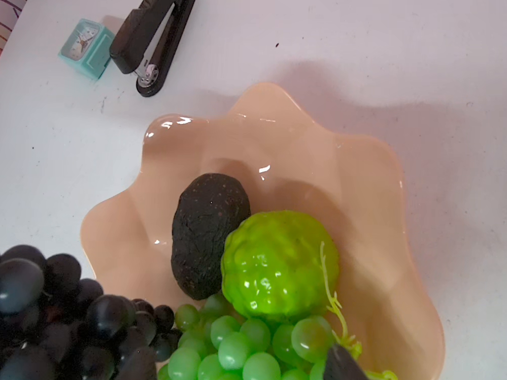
<question>Swiping on a touchscreen showing this image from the bumpy lime-green ball straight over to the black stapler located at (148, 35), would the swipe go right or left?</question>
<answer>left</answer>
<question>If a pointer moved straight across the picture from left to right, would it pass the black stapler before the bumpy lime-green ball?</question>
<answer>yes</answer>
<question>Which of the bumpy lime-green ball or the black stapler could a straight wire from the camera reach only using the longer length?</question>
<answer>the black stapler</answer>
<question>Rebuilding this photo as paper cutout layers, should the black stapler be placed in front of the dark avocado?</question>
<answer>no</answer>
